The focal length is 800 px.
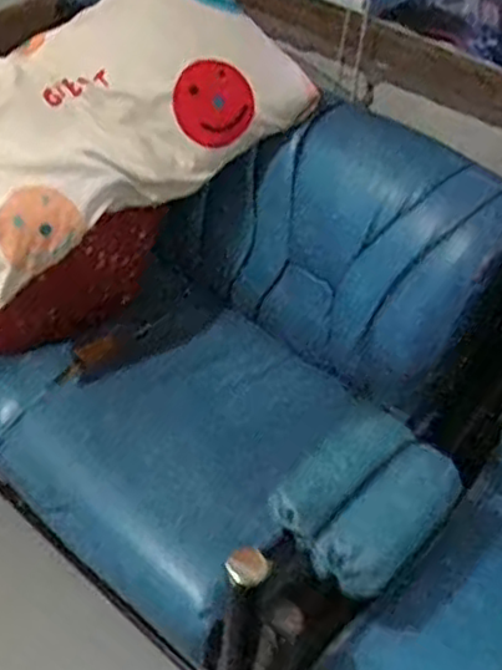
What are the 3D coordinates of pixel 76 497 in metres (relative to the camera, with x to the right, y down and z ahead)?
(-0.279, 0.260, 1.271)

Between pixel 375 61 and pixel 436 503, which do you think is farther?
pixel 375 61

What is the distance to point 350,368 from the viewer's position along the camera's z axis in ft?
4.640

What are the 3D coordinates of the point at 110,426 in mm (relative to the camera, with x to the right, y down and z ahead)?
(-236, 153, 1337)

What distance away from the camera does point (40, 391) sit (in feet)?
4.716

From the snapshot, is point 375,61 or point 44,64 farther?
point 375,61

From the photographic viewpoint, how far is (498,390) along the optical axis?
4.230ft

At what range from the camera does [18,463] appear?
133.8 cm

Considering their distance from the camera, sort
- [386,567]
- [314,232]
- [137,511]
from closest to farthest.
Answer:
[386,567], [137,511], [314,232]

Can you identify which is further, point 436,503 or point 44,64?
point 44,64

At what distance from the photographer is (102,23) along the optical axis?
1.328 metres

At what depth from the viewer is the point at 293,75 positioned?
1339 mm

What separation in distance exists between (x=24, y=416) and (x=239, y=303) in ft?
1.450

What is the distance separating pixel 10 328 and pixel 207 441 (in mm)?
430

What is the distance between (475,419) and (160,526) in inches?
21.16

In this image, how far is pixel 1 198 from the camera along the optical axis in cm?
111.8

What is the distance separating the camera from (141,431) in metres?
1.316

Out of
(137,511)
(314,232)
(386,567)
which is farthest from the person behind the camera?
(314,232)

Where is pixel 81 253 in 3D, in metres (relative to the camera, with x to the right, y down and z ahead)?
(-0.297, -0.143, 1.406)

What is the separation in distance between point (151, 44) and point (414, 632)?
3.321 feet

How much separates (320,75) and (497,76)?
0.381m

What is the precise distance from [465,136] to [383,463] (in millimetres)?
712

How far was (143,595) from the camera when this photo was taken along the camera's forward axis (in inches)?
48.35
